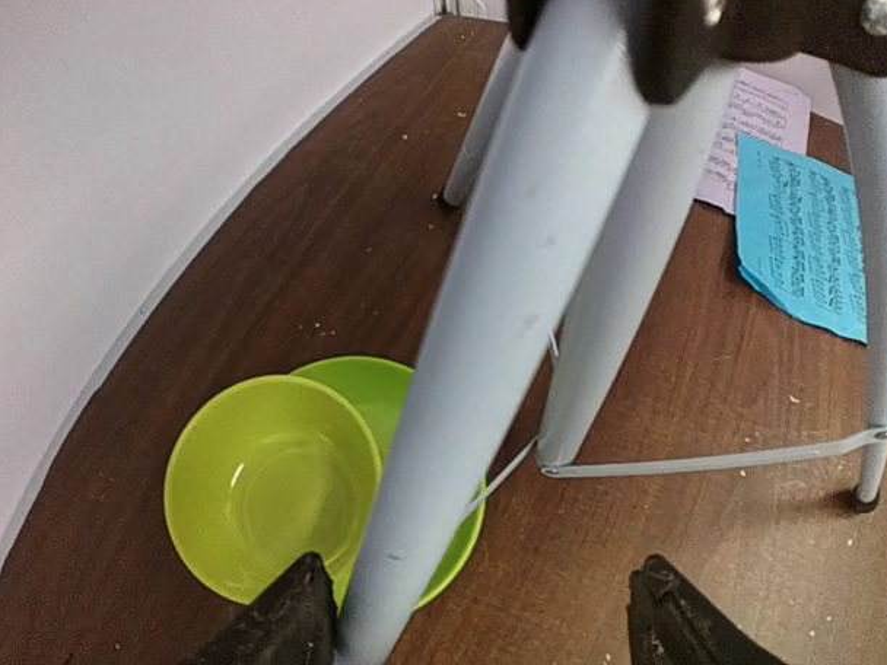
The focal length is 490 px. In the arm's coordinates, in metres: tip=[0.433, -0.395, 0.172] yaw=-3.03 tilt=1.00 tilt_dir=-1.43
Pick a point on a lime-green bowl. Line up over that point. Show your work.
Lime-green bowl: pixel (272, 481)
Going straight down, the gripper lands at: (496, 601)
Gap right in the image ≈ -0.122 m
Gap up in the image ≈ 0.057 m
Image right, in the arm's axes = (cos(yaw), sin(yaw)) = (cos(-3.03), sin(-3.03)) = (-0.994, -0.111)
Image up, in the arm's axes = (-sin(yaw), cos(yaw)) = (0.111, -0.994)
Move = gap right × image right + gap up × image up = -0.122 × (-0.994, -0.111) + 0.057 × (0.111, -0.994) = (0.128, -0.043) m
New position = tip + move = (0.433, -0.395) + (0.128, -0.043) = (0.561, -0.438) m
Length of the move = √(0.128² + (-0.043)²) = 0.135 m
Lined up before the move (within 0.02 m)? 0.135 ≥ 0.02, so no
